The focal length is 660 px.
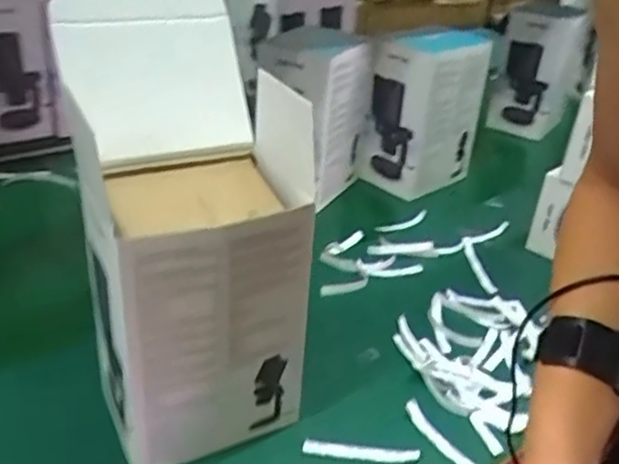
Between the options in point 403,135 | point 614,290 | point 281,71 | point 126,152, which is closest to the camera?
point 614,290

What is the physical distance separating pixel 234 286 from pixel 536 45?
896 millimetres

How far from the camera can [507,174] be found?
1299mm

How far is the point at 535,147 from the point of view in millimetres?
1319

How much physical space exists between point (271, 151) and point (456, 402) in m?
0.298

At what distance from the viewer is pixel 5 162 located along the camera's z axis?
1036 mm

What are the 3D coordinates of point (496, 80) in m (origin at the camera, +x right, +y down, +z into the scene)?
(0.343, -0.278, 1.214)

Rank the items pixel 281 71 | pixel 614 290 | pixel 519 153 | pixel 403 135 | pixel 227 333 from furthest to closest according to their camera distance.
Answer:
pixel 519 153
pixel 403 135
pixel 281 71
pixel 227 333
pixel 614 290

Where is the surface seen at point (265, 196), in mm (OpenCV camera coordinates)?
(-41, -32, 605)

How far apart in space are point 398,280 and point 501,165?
22.03 inches

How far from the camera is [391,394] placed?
646 millimetres

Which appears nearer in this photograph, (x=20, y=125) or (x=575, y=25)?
(x=20, y=125)

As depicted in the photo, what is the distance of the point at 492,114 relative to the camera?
125.0 centimetres

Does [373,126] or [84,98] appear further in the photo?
[373,126]

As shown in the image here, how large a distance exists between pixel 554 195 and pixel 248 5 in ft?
1.901

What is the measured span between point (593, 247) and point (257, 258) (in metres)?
0.238

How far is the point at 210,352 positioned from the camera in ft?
1.653

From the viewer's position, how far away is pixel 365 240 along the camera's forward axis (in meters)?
0.914

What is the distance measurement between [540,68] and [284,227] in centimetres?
84.6

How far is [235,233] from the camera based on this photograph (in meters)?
0.457

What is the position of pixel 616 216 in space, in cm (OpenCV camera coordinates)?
(20.8, -1.1, 44.8)

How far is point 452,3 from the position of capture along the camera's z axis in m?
1.770

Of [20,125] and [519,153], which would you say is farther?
[519,153]
